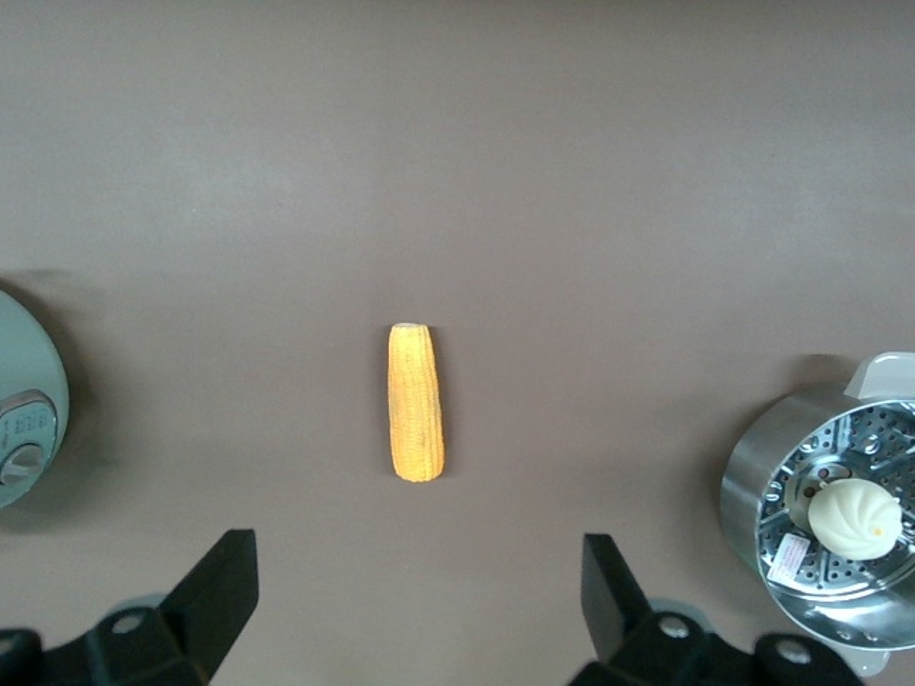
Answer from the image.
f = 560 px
To grasp the corn, the gripper must open about 0.047 meters.
From the lens, the perforated steel steamer basket at pixel (839, 589) is about 0.580 meters away.
The camera is separated from the corn by 0.520 meters.
Straight-line distance, the perforated steel steamer basket at pixel (839, 589) to the corn at pixel (415, 408): 0.491 meters.
At its longest, the corn measures roughly 0.153 meters.
